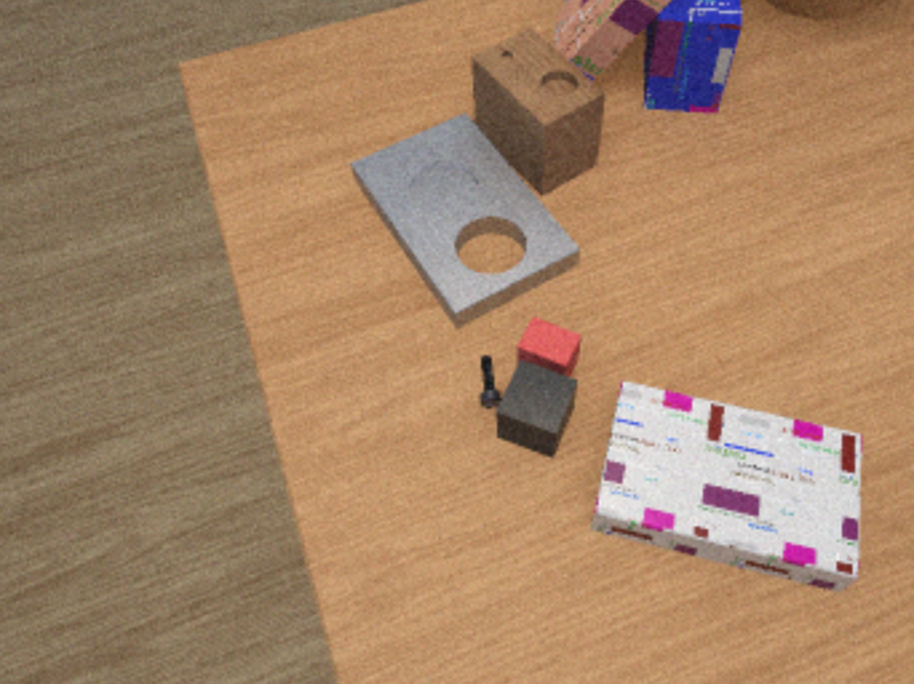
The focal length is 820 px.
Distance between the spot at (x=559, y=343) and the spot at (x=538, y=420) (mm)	46mm
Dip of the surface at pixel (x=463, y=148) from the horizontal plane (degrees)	1 deg
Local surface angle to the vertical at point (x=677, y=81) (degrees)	0 deg
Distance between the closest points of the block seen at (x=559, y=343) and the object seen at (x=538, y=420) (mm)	7mm
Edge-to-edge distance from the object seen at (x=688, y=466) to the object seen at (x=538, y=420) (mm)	21mm
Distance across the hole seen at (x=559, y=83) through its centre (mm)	22mm
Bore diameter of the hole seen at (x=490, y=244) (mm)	40mm
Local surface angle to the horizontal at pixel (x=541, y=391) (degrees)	0 deg
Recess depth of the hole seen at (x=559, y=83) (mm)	7mm
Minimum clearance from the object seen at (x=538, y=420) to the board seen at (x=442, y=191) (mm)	48mm
